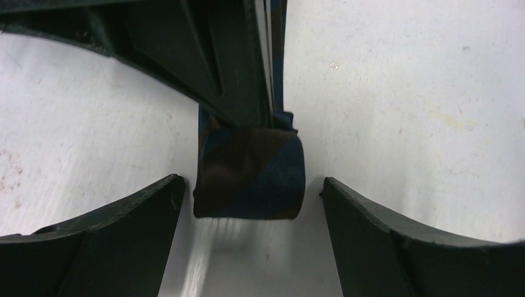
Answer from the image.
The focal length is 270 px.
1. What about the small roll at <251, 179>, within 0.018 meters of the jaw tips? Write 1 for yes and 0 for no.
0
